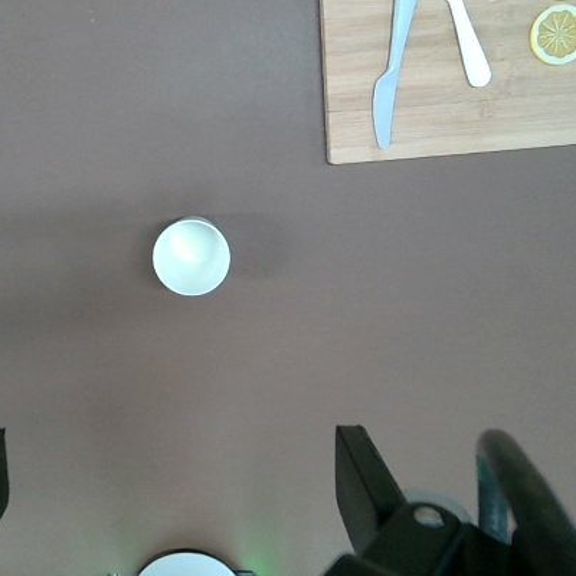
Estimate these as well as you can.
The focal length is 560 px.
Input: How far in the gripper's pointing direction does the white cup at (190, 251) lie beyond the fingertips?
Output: The white cup at (190, 251) is 41.9 centimetres ahead.
